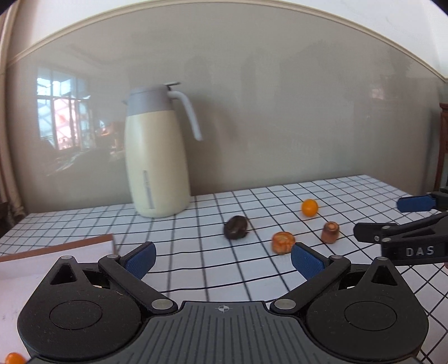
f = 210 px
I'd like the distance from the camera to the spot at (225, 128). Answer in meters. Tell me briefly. Depth: 0.523 m.
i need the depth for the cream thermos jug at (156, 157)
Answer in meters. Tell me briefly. 0.383 m, roughly.
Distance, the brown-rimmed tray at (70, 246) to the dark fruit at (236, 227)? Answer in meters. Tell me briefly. Roughly 0.263 m in a straight line.
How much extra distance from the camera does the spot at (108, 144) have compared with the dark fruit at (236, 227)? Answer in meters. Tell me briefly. Estimated 0.160 m.
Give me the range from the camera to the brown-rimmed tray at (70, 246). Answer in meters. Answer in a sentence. It's roughly 0.246 m from the lens.
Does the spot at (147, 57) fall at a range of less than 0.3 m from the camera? No.
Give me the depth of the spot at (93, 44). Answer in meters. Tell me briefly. 0.382 m from the camera.
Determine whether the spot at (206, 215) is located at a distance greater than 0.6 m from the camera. No.
